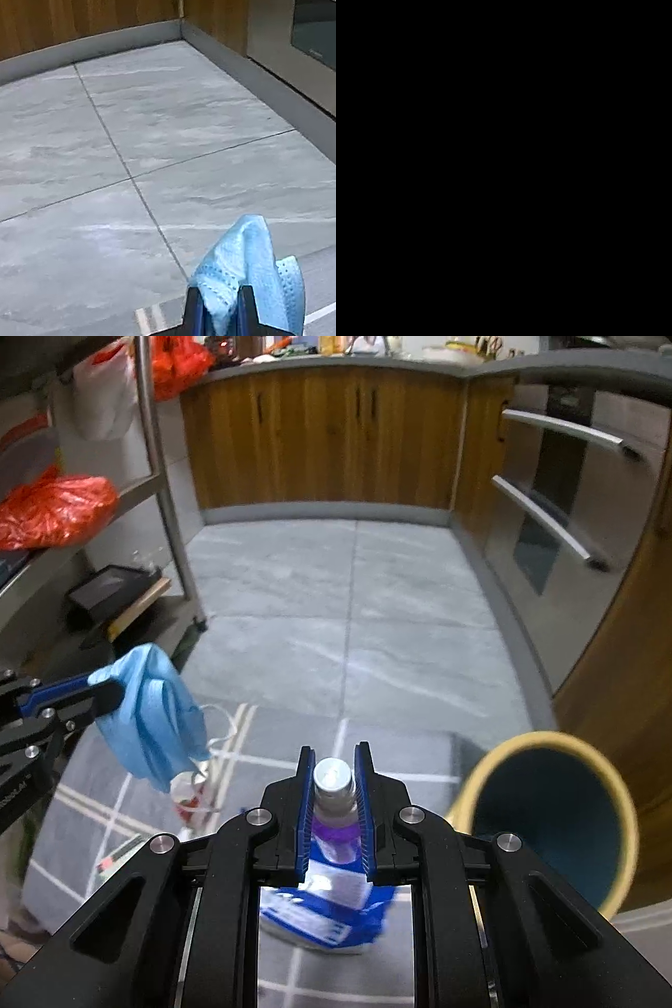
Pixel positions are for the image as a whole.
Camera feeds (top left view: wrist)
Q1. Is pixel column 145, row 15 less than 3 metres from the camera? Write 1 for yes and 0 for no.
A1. 1

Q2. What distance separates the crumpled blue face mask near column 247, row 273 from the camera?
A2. 0.116 metres

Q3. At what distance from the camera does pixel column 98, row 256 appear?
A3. 0.706 metres

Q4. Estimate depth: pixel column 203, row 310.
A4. 0.103 metres

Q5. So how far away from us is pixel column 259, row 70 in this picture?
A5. 1.065 metres

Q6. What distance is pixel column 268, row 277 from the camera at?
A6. 0.117 metres

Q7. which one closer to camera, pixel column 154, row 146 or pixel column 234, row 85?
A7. Pixel column 154, row 146

